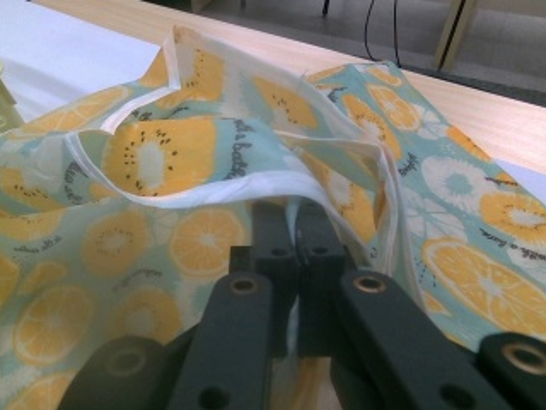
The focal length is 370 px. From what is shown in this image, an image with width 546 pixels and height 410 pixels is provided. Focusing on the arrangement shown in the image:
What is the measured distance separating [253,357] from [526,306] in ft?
0.676

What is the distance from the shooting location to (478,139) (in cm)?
31.4

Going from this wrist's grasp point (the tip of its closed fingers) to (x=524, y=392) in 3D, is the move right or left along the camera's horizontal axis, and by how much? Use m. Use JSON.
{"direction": "right", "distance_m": 0.033}

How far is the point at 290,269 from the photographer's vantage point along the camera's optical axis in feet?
0.268

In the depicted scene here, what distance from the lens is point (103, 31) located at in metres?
0.430

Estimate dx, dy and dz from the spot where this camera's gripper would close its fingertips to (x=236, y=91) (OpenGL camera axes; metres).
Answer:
(-0.019, 0.059, -0.058)

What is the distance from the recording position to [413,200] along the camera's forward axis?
0.250 m

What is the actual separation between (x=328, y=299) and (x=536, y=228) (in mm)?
219

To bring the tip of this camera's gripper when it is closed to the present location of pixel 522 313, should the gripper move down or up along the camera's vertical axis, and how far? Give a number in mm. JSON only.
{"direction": "down", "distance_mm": 51}

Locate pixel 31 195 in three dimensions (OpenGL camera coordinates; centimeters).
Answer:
(-10.6, 0.4, -15.6)

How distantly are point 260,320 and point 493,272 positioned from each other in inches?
8.02

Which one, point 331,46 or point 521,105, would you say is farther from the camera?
point 331,46

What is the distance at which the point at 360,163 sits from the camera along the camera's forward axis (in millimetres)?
169

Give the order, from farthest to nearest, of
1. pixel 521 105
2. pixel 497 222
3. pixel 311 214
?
pixel 521 105 > pixel 497 222 > pixel 311 214

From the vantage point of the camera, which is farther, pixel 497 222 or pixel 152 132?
pixel 497 222

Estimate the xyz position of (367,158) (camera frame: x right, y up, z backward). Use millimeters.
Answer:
(42, 21, -167)

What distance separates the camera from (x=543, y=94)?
1.307 meters

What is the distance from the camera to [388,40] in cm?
154.1

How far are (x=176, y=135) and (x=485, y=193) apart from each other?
0.215 metres

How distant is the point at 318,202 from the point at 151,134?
0.263 feet

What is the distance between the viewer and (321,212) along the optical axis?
0.340ft

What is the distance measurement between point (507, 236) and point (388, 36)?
60.29 inches

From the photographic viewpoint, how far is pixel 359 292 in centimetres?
7.1

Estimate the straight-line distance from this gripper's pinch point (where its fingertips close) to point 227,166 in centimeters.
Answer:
3.2

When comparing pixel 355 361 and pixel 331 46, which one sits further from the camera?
pixel 331 46

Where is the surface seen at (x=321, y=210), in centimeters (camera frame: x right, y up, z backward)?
(1.4, -0.2, -10.6)

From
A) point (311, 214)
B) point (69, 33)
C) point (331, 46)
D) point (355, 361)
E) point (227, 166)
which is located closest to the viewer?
point (355, 361)
